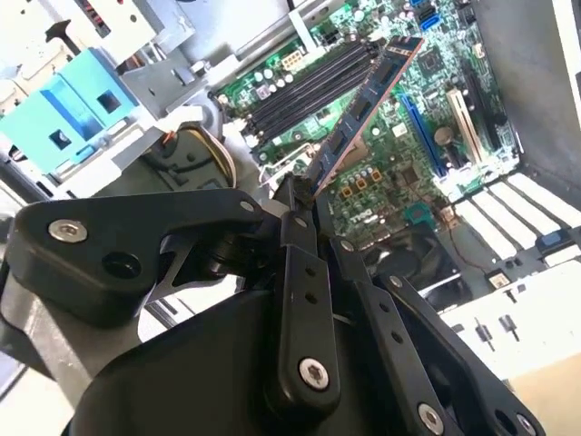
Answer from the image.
camera distance: pixel (385,207) less than pixel (320,189)? (Y/N) N.
Quick one: pixel (232,384) or pixel (290,252), which is farther out from the camera? Pixel (290,252).
Pixel (487,60) — depth? Give it in inches. About 13.5 inches.
